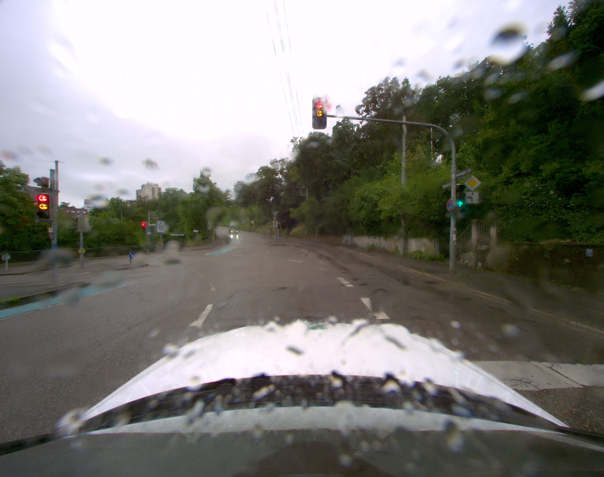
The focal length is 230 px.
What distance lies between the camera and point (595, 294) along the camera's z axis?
540 cm

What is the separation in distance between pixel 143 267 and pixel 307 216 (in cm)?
2655

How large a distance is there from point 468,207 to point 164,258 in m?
20.7

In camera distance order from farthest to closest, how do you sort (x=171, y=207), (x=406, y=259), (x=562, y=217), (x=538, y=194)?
(x=171, y=207)
(x=406, y=259)
(x=538, y=194)
(x=562, y=217)

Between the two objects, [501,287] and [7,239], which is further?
[7,239]

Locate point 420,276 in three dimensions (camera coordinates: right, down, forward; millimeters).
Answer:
(4356, 1488, 8588)

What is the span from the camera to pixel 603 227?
18.8ft

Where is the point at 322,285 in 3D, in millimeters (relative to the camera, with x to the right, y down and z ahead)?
(503, 1492, 7101)

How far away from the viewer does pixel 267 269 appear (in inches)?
413

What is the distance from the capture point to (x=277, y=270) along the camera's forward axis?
33.9ft

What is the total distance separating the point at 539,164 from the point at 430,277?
483cm

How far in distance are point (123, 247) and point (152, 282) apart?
21499 mm

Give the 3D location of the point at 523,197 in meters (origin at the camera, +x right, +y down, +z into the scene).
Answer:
(7.00, -1.27, 7.28)

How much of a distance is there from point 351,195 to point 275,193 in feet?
102

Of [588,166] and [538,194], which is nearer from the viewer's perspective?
[588,166]

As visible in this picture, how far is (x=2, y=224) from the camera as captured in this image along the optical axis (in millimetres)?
19860

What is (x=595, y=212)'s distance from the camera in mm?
6150

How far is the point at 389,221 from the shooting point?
1773cm

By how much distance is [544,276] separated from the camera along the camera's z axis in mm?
6738

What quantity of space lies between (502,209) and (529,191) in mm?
1074

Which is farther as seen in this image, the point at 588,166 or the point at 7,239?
the point at 7,239

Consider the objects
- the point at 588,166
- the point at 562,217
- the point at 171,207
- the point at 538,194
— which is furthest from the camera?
the point at 171,207

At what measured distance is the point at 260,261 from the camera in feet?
45.4
